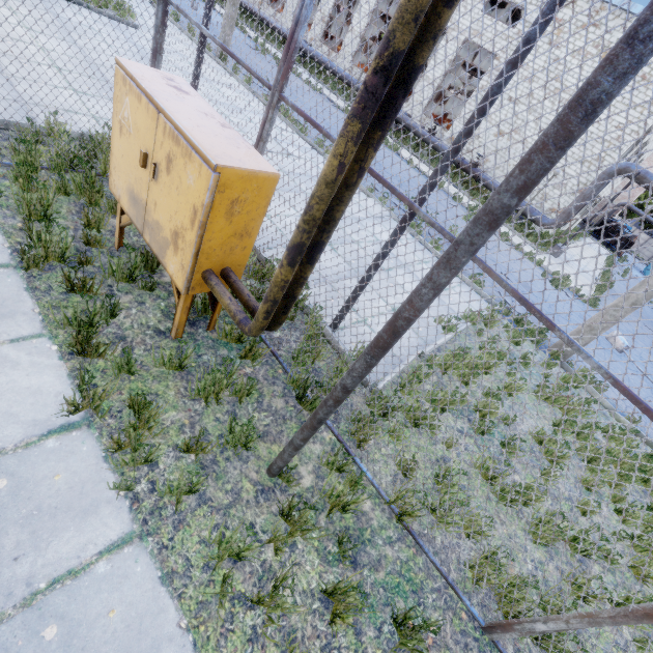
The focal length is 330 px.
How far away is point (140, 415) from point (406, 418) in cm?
320

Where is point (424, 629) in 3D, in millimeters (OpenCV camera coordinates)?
(774, 2398, 2620)

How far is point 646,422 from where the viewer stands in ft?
27.5

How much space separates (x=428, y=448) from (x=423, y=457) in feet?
0.65

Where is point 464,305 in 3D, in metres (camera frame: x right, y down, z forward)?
(3.43, -0.52, 8.21)

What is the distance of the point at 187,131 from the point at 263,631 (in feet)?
12.2

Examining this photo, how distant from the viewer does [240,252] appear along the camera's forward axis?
3249 mm

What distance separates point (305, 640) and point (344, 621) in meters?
0.33

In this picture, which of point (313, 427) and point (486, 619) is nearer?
point (313, 427)

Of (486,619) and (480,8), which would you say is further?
(480,8)

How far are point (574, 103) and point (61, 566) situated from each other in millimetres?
3633

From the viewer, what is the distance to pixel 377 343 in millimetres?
1974

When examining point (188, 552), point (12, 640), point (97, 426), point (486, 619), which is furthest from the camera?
point (486, 619)

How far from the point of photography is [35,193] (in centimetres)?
383

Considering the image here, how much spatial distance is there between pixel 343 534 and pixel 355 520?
0.36 metres

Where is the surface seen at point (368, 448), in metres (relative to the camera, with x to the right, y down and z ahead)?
(0.49, 1.43, 3.90)

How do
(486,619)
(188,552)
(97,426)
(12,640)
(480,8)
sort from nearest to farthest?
(12,640), (188,552), (97,426), (486,619), (480,8)

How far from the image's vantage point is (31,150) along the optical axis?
169 inches

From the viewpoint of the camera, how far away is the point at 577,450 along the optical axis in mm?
5834

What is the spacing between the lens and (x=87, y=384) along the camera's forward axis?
8.78 ft

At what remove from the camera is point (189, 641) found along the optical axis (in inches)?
85.8

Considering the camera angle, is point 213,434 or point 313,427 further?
point 213,434

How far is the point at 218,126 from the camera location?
2921 millimetres
